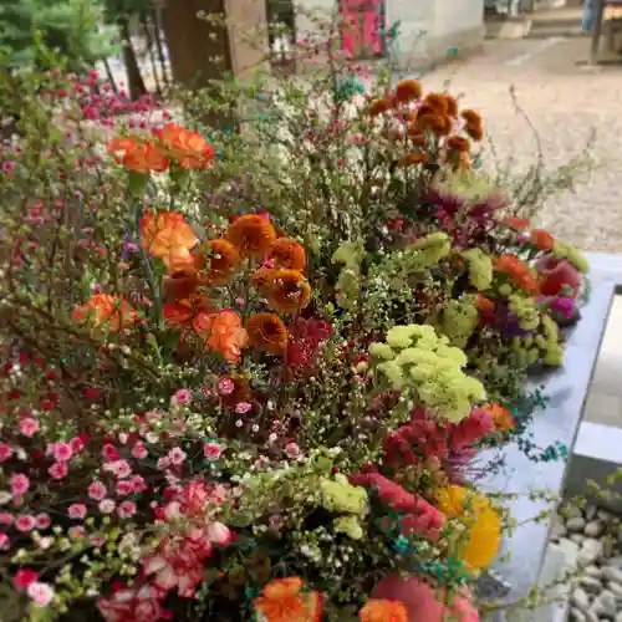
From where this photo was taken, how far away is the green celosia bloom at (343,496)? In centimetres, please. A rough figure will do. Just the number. 97
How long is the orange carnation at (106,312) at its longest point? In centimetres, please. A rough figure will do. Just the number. 6
